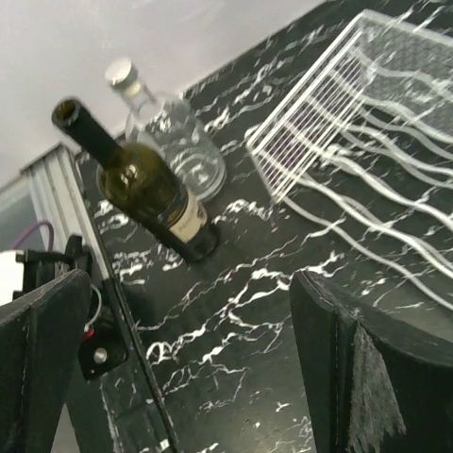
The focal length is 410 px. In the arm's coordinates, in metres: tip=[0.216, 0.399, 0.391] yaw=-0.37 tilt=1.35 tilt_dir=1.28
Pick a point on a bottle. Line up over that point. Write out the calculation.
Bottle: pixel (142, 189)
Going straight down, the gripper lands at: (314, 383)
Gap right in the picture: about -0.125 m
Gap up in the picture: about 0.169 m
Picture right, in the arm's axes = (cos(yaw), sin(yaw)) = (cos(-0.37), sin(-0.37)) = (0.932, -0.362)
Picture up, in the arm's axes = (-sin(yaw), cos(yaw)) = (0.362, 0.932)
Move = gap right * picture right + gap up * picture up = -0.125 * (0.932, -0.362) + 0.169 * (0.362, 0.932) = (-0.055, 0.203) m
New position = tip + move = (0.216, 0.399) + (-0.055, 0.203) = (0.161, 0.602) m
Length of the move = sqrt((-0.055)^2 + 0.203^2) = 0.210 m
Lined up before moving (within 0.02 m)? 0.210 >= 0.02, so no
